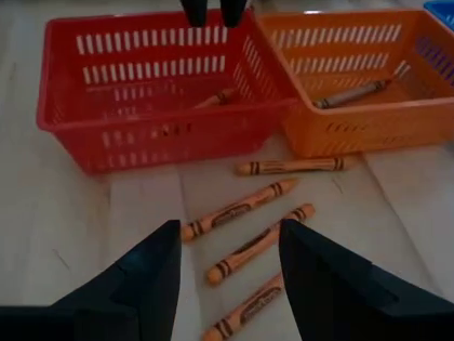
To get to the red basket at (135, 67) in this view, which way must the orange crayon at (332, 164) slide, left or right?
Answer:
Left.
Is 30 cm forward too far, in the sense that the gripper's fingertips would go past the orange crayon?
Answer:
Yes.
The orange crayon is the goal: which vertical direction on screen gets the red basket at (135, 67) there?
Answer:
Down.
